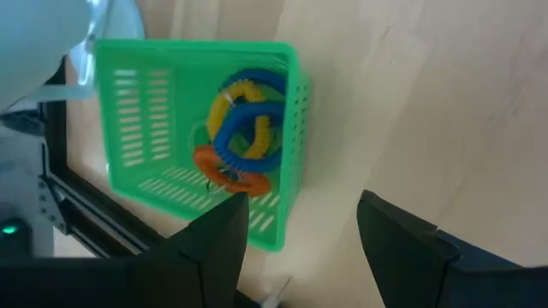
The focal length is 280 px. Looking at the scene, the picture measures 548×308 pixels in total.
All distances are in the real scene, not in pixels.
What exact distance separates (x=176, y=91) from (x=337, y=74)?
139mm

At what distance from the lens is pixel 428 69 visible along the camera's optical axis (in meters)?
0.155

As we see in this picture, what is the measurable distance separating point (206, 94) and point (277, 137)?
75 mm

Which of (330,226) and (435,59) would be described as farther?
(330,226)

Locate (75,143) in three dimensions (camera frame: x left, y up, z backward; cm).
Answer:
(24.2, 1.6, -33.1)

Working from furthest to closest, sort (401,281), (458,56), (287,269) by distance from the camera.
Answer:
(287,269) → (458,56) → (401,281)

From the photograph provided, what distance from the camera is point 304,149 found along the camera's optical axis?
0.198 metres

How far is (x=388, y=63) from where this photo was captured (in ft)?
0.535

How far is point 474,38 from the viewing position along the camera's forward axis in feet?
0.467

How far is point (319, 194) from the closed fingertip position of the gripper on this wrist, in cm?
9.7

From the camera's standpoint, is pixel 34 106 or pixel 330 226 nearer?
pixel 330 226

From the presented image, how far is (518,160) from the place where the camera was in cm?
14.7

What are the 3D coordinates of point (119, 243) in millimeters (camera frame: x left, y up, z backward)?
(183, -101, -321)

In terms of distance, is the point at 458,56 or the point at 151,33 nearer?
the point at 458,56

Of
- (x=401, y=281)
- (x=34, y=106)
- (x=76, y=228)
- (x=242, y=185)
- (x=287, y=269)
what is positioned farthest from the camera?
(x=76, y=228)

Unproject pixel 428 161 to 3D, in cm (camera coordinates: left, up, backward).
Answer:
(-9.2, -0.3, -16.6)

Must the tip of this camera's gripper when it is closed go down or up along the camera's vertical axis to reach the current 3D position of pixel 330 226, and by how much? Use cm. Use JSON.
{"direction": "down", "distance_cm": 3.3}

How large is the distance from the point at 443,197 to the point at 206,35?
0.201 m

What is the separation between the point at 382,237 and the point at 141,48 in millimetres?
174

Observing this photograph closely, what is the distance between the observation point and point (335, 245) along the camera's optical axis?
8.19 inches

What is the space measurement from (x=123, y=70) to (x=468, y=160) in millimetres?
237

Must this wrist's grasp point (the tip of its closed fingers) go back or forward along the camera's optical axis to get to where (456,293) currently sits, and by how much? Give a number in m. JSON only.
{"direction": "back", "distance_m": 0.055}

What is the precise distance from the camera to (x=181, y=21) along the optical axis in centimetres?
22.1

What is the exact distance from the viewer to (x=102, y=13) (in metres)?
0.216

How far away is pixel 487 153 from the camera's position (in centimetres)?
15.2

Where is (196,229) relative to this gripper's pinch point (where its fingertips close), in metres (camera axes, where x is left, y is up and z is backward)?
(0.031, 0.000, 0.037)

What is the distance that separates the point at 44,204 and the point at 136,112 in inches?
9.97
